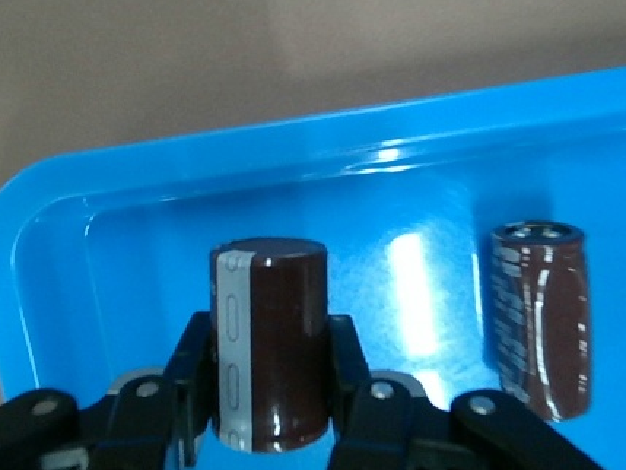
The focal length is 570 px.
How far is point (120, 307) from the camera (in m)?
0.209
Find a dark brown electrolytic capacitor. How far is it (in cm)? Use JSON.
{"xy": [266, 280], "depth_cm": 12.9}
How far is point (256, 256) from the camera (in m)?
0.131
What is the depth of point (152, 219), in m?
0.205
